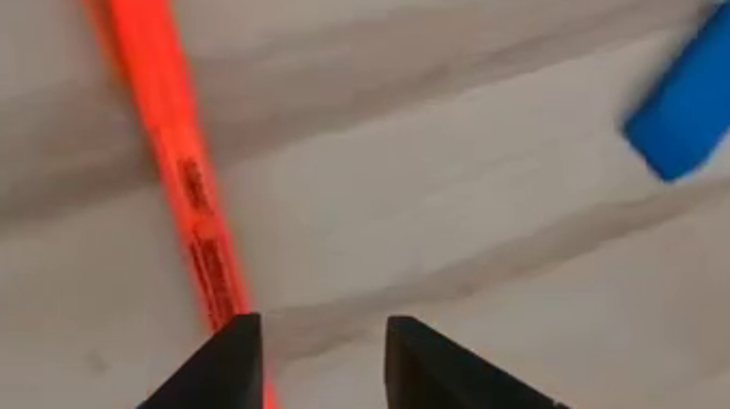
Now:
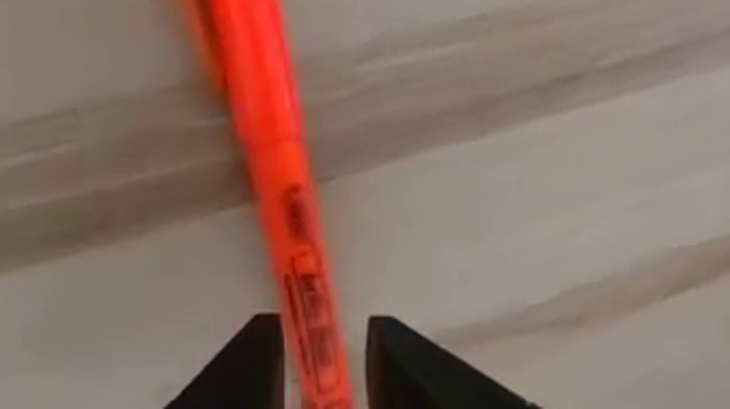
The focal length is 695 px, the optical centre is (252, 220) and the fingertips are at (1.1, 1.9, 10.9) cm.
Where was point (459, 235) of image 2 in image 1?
[350, 212]
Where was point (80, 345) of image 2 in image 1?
[12, 319]
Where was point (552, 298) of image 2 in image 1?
[444, 266]
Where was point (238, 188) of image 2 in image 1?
[144, 172]
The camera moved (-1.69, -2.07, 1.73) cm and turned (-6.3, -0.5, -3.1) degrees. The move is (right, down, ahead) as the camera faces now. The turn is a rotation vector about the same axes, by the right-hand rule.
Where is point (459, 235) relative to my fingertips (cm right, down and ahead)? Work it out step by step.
Match in image 1: (350, 212)
Lens distortion: small
Corrected for the turn = (350, 212) rotated by (6.3, 0.5, 3.1) degrees = (359, 141)
Shift in x = 359 - 459 = -100 px
Pixels from centre = 359 - 252 = 107 px
Depth = (focal length * move right - pixels from centre * move ahead) / shift = (695 * (-1.69) - 107 * 1.73) / (-100) = (-1174.55 - 185.11) / (-100) = -1359.66 / (-100) = 13.6 cm
Right of the camera = (x - centre x) * depth / focal length = (459 - 252) * 13.6 / 695 = 4.1 cm
Down from the camera = (y - centre y) * depth / focal length = (235 - 220) * 13.6 / 695 = 0.3 cm
Offset = (right, down, depth) - fingertips = (4.1, 0.3, 13.6) - (1.1, 1.9, 10.9) = (3.0, -1.6, 2.7) cm
Between the fingers? no
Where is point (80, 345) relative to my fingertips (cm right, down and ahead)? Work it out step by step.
Match in image 1: (12, 319)
Lens distortion: small
Corrected for the turn = (12, 319) rotated by (6.3, 0.5, 3.1) degrees = (18, 229)
Shift in y = 229 - 345 = -116 px
Pixels from centre = 229 - 220 = 9 px
Depth = (focal length * move down - pixels from centre * move ahead) / shift = (695 * (-2.07) - 9 * 1.73) / (-116) = (-1438.65 - 15.57) / (-116) = -1454.22 / (-116) = 12.5 cm
Right of the camera = (x - centre x) * depth / focal length = (80 - 252) * 12.5 / 695 = -3.1 cm
Down from the camera = (y - centre y) * depth / focal length = (345 - 220) * 12.5 / 695 = 2.2 cm
Offset = (right, down, depth) - fingertips = (-3.1, 2.2, 12.5) - (1.1, 1.9, 10.9) = (-4.2, 0.3, 1.6) cm
Between the fingers? maybe
